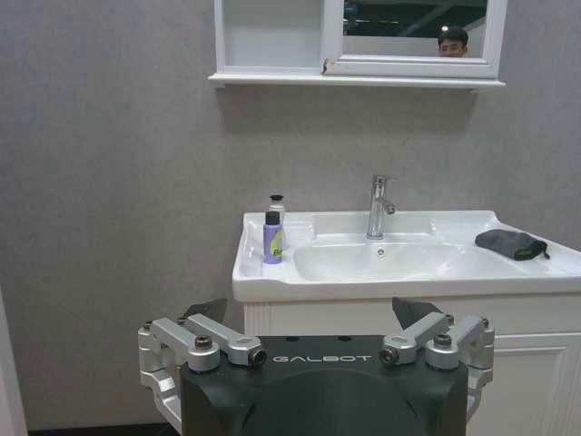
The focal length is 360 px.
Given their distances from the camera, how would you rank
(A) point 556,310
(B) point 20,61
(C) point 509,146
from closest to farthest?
(A) point 556,310
(B) point 20,61
(C) point 509,146

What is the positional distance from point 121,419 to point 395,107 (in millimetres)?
1243

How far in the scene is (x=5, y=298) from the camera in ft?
3.162

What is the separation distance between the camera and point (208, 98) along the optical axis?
0.912 m

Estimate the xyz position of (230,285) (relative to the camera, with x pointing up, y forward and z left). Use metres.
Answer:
(-0.181, 1.033, 0.178)

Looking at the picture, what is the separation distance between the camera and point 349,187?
100.0 cm

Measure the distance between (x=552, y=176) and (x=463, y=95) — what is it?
371mm

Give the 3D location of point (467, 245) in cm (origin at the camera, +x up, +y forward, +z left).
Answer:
(-6.0, 92.4, -45.6)

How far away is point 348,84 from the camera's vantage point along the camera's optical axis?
2.754 feet

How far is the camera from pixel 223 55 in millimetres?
840

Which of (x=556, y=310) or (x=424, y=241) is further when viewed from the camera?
(x=424, y=241)

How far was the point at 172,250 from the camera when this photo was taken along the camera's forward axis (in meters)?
0.995

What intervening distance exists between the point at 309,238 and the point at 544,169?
0.719m

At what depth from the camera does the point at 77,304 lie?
1.006m

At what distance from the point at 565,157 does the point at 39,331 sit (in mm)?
1596

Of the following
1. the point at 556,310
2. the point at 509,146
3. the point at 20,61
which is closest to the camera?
the point at 556,310

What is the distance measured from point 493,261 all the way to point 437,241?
15.5 centimetres

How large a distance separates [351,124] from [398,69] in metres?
0.177

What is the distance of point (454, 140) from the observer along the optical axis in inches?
39.09

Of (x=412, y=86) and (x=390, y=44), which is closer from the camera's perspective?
(x=390, y=44)

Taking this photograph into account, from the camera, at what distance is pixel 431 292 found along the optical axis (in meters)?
0.635

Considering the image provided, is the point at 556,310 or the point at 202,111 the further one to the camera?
the point at 202,111

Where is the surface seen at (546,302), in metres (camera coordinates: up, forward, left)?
(-0.149, 0.664, -0.478)
